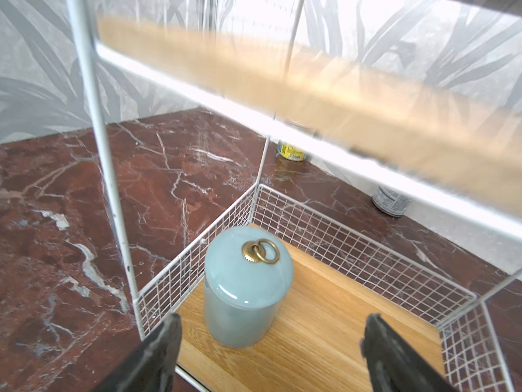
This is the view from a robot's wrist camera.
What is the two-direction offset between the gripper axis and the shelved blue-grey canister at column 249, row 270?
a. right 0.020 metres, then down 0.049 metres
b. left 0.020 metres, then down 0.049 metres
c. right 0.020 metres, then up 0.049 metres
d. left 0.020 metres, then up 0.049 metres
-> b
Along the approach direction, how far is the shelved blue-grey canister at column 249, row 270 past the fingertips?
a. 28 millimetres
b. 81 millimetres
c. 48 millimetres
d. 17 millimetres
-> b
